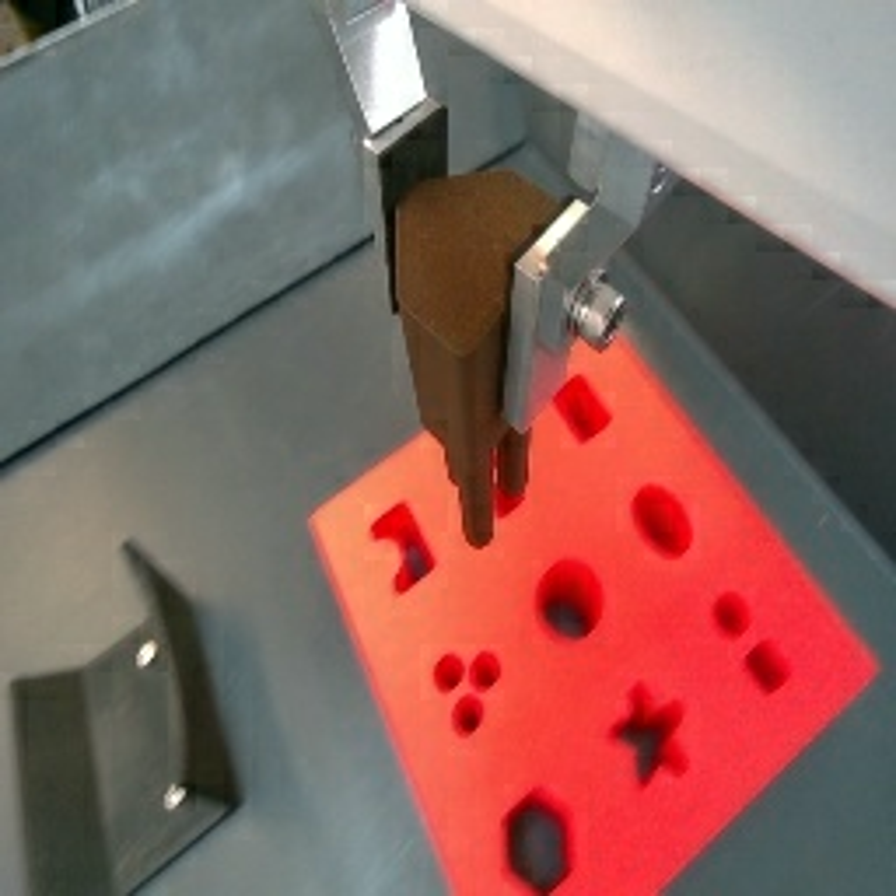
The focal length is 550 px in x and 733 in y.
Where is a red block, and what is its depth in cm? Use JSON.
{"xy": [635, 652], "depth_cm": 29.3}
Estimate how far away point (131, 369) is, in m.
0.471
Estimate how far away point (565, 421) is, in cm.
35.5
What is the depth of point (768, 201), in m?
0.064
